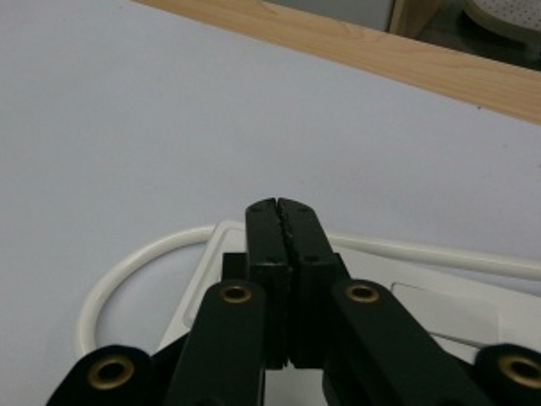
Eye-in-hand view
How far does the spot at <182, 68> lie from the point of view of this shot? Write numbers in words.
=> Twenty-five centimetres
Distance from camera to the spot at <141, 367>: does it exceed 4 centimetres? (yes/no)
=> Yes
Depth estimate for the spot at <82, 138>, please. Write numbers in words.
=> Twenty-one centimetres
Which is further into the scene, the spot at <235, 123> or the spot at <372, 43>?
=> The spot at <372, 43>
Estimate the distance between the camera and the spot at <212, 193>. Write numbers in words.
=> Eighteen centimetres
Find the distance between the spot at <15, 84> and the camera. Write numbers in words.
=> Twenty-four centimetres
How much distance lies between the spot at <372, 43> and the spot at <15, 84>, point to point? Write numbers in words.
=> Twenty-six centimetres
